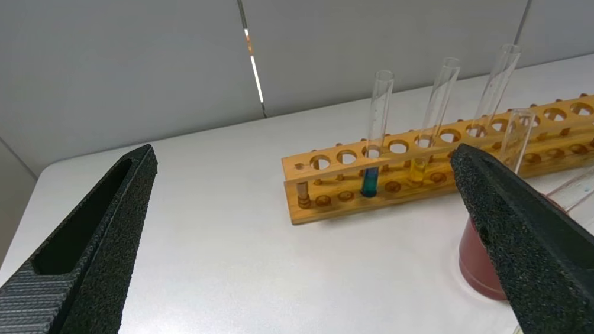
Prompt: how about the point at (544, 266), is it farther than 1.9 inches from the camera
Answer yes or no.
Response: Yes.

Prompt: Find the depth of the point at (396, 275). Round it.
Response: 17 inches.

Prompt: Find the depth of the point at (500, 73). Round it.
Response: 15 inches.

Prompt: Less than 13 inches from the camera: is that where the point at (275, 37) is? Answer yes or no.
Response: No.

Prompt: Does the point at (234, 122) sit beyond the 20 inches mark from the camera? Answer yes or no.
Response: Yes.

